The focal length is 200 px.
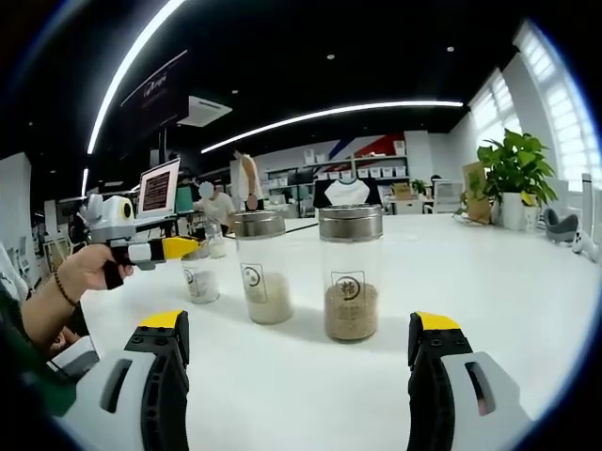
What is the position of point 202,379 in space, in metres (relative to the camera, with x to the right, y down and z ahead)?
(-0.077, 0.124, 0.109)

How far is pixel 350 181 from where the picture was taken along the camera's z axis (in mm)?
1349

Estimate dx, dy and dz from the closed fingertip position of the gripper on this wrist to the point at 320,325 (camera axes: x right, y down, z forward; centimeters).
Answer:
(1.1, 4.9, 6.0)

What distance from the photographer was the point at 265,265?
187 millimetres

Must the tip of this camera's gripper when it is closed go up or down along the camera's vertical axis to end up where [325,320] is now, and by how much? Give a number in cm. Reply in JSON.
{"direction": "down", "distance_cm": 3.4}

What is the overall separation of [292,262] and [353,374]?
0.982 ft

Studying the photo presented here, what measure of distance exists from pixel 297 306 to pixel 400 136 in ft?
17.147

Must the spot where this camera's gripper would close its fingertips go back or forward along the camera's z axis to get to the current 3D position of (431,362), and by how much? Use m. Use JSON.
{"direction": "back", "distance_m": 0.076}

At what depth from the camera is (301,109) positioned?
3.372m

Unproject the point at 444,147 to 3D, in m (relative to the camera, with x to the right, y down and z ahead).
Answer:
(3.647, -1.974, 3.711)

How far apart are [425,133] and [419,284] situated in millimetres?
5259

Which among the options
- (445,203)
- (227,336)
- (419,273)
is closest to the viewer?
(227,336)

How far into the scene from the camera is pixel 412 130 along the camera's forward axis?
13.053 feet

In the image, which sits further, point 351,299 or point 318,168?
point 318,168

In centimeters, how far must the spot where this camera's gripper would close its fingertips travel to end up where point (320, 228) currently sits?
6.0

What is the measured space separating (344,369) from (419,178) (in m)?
5.021

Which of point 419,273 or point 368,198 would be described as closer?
point 419,273

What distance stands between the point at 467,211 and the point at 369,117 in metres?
4.403

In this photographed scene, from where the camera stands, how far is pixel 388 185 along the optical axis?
4382mm

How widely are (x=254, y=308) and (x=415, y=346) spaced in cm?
16.3

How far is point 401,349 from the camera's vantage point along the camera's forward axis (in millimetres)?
129

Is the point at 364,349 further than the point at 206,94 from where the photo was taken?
No

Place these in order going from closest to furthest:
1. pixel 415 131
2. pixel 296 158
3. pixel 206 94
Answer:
1. pixel 206 94
2. pixel 415 131
3. pixel 296 158

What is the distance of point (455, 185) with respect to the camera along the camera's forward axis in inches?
72.02

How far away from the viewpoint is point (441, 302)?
17.9 centimetres

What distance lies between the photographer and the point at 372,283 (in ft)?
0.474

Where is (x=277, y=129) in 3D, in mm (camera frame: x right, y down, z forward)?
(-561, -2454, 4616)
